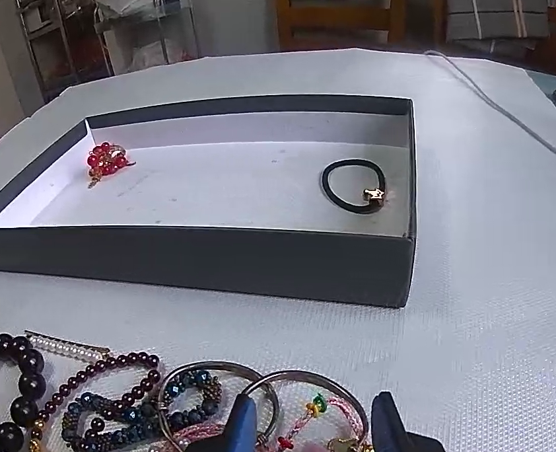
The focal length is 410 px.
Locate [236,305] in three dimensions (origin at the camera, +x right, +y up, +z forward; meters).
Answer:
(-0.020, -0.038, 0.192)

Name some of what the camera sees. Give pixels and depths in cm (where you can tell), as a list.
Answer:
- black hair tie (354, 184)
- dark box (197, 258): 18.8 cm
- grey cable (545, 138)

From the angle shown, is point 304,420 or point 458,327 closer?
point 304,420

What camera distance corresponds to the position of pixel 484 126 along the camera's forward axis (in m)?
0.329

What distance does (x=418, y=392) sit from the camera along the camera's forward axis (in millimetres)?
142

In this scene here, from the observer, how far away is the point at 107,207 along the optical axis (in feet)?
0.934

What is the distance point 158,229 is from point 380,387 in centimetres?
11.9

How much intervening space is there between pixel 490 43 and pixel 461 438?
3.710ft

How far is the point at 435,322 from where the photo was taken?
0.553 ft

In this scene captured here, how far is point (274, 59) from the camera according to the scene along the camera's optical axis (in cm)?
57.0

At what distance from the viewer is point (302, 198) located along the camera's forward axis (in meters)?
0.254

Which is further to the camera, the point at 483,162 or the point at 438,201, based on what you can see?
the point at 483,162

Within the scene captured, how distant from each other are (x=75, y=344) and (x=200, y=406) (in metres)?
0.084

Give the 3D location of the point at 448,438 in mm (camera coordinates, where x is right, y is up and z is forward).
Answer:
(63, -76, 124)

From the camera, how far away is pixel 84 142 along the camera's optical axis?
356mm

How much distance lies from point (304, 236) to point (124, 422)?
10.8 centimetres

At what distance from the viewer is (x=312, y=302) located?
188 millimetres

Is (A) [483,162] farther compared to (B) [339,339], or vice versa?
(A) [483,162]
